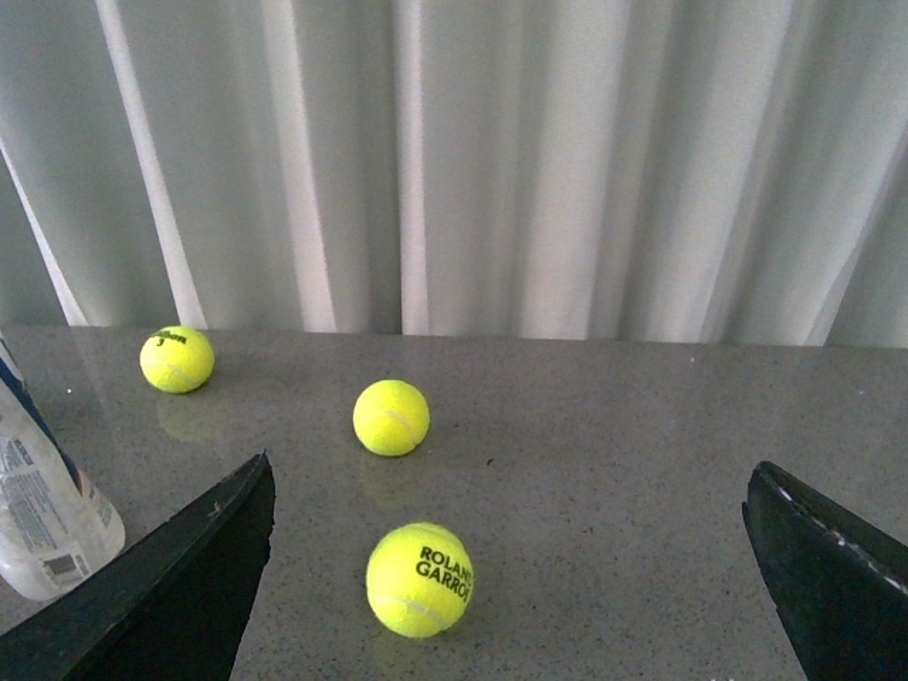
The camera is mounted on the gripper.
Which way to the ball @ (420,568) from the tool tip, left or right?
Answer: Left
wrist cam: the ball @ (420,568) above or below the jaws' center line, how far
Report lengths in metres.
Answer: Down: 0.210m
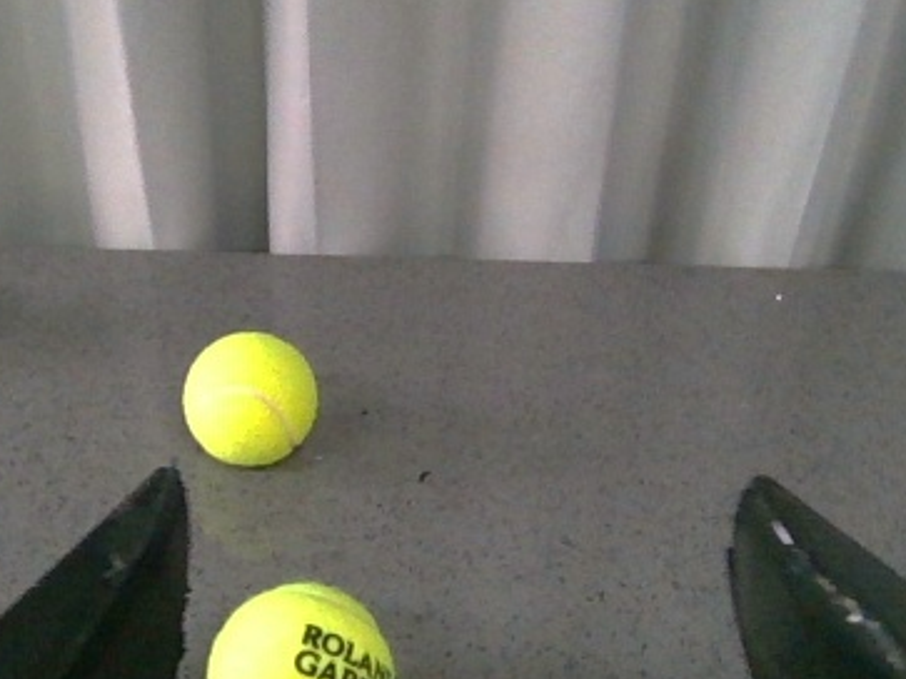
Which way to the ball @ (298,665) from the tool tip, left or right?
Answer: Left
wrist cam: the ball @ (298,665) above or below the jaws' center line, how far
Report lengths in metres.
Answer: Down: 0.209m
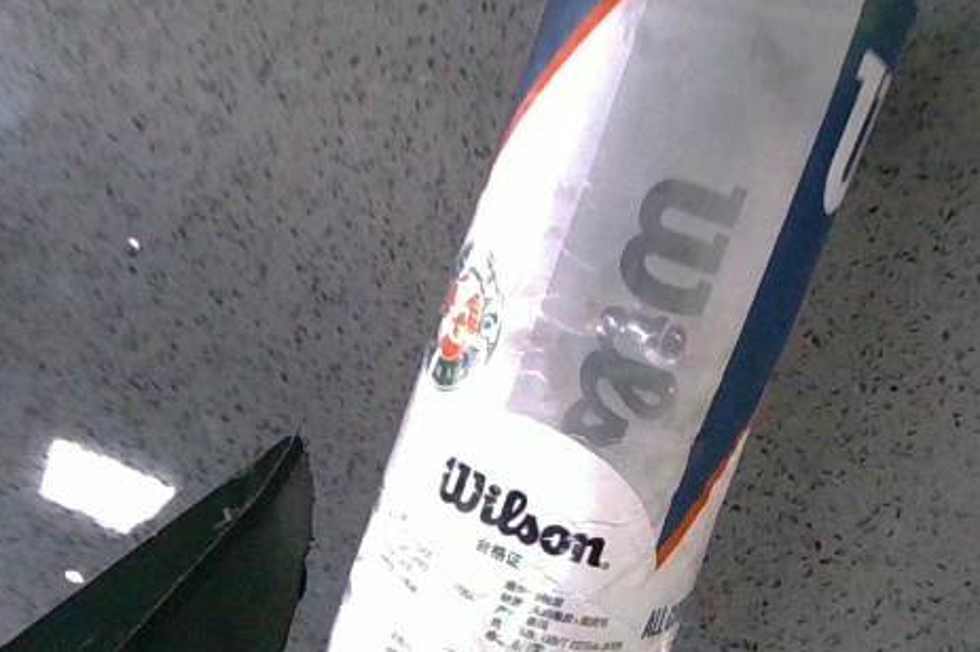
Which way to the can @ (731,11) from the tool tip, left or right?
Answer: Right
wrist cam: the can above or below the jaws' center line, how far
Report lengths in metres.
Answer: Up: 0.037m
